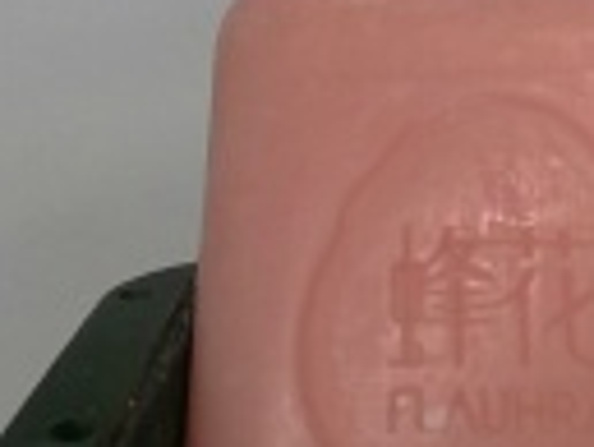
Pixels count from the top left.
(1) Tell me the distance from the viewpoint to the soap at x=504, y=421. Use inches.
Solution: 3.0 inches
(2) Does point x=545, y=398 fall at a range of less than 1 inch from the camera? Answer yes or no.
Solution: no
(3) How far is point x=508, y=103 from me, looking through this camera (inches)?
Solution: 3.4 inches
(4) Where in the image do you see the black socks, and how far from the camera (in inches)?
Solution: not in frame
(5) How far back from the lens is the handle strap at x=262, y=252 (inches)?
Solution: no handle strap visible
